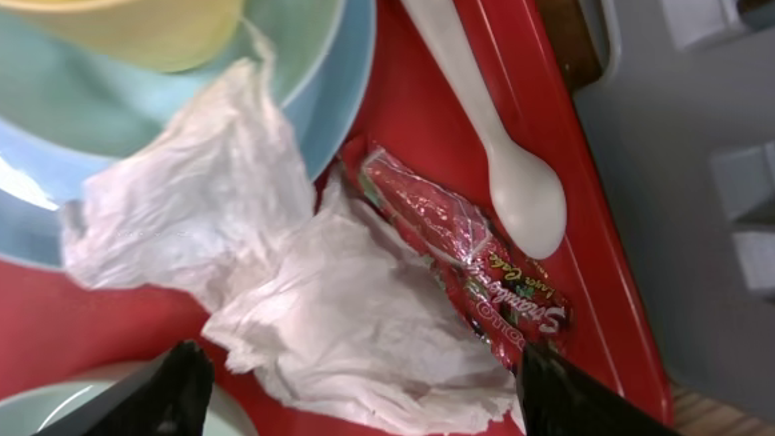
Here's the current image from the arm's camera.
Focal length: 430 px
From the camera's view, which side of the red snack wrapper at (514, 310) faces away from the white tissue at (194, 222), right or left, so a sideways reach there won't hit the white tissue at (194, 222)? right
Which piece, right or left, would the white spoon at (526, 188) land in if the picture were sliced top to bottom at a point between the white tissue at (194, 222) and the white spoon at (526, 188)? right
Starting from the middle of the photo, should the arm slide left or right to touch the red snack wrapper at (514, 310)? right
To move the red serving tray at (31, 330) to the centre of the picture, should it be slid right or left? right
